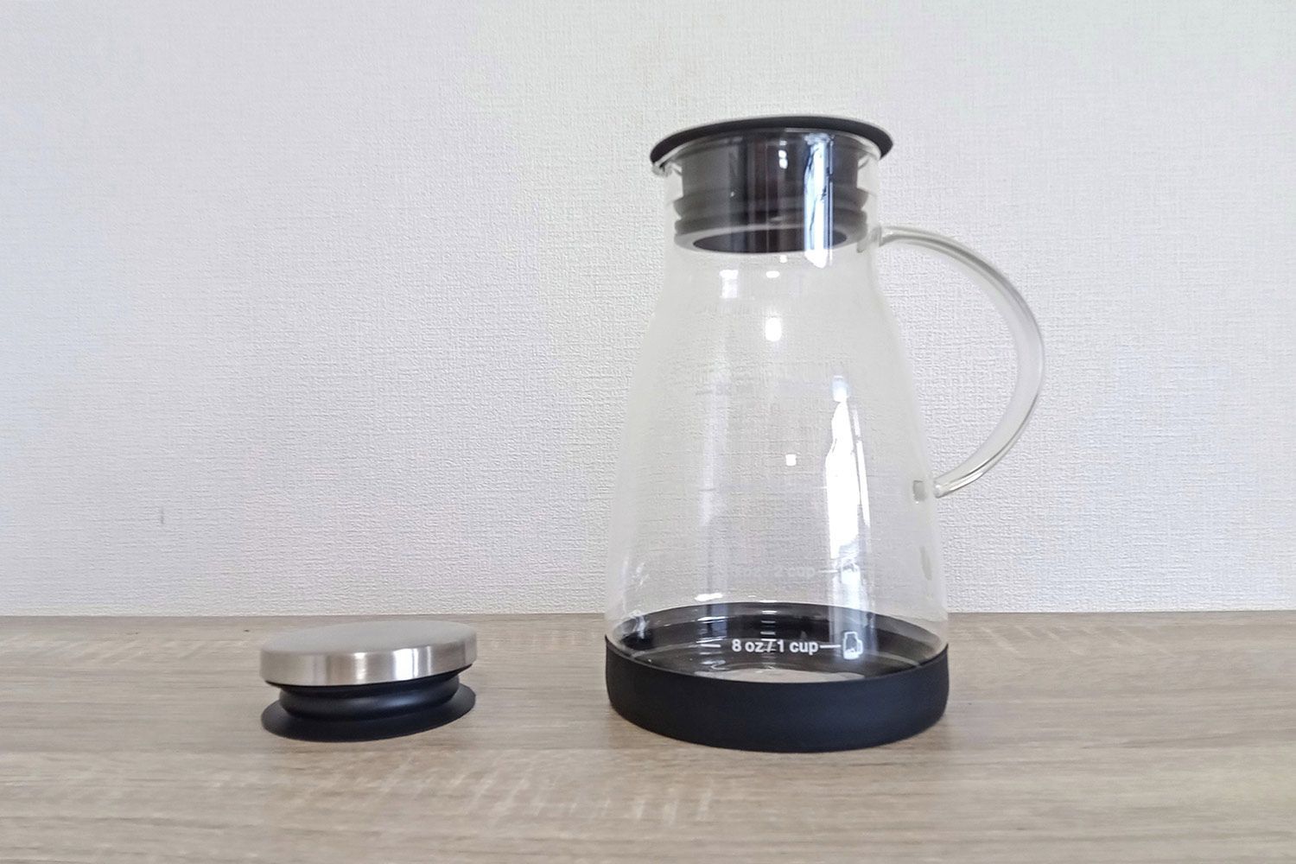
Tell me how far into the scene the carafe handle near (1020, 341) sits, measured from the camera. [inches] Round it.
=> Its depth is about 18 inches.
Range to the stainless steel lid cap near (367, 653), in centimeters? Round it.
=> 44 centimeters from the camera.
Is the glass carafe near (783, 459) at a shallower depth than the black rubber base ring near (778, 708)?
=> no
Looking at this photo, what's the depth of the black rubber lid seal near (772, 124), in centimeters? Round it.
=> 42 centimeters from the camera.
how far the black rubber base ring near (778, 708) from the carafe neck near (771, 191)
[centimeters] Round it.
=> Somewhere around 19 centimeters.
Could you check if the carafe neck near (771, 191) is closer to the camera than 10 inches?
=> no
